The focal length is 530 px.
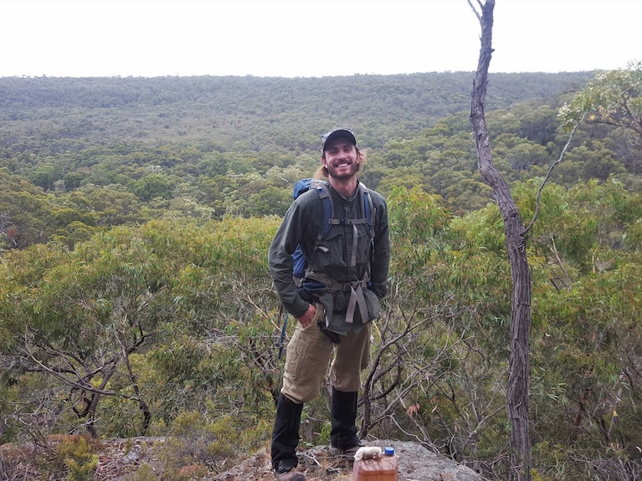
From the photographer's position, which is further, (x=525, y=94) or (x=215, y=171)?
(x=525, y=94)

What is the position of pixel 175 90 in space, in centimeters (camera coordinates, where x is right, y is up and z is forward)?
(-2184, 2247, 7898)

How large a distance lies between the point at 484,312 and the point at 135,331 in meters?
4.79

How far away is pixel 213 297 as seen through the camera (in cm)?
615

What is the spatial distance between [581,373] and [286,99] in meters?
73.0

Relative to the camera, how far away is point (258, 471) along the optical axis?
10.2 ft

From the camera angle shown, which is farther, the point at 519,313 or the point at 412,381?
the point at 412,381

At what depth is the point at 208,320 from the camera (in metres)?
6.49

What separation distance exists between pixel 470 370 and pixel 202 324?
11.3 ft

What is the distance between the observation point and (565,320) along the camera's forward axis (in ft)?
19.4

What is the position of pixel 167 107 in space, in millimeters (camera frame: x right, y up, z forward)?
(-20714, 17997, 71200)

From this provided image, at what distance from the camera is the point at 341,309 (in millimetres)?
2529

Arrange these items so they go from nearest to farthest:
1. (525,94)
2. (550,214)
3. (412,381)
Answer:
(412,381) < (550,214) < (525,94)

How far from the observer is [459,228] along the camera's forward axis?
612 centimetres

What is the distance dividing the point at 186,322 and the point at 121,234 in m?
1.82

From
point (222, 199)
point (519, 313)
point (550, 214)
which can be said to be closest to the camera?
point (519, 313)

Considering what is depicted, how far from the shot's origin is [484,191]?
23.2m

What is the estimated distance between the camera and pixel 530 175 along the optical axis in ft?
64.0

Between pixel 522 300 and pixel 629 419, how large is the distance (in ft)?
17.6

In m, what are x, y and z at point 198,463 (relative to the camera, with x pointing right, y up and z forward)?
(-0.77, -1.41, 3.34)

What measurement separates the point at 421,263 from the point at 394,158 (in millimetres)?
28320

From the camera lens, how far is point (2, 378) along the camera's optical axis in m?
6.04

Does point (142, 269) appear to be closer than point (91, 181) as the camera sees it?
Yes
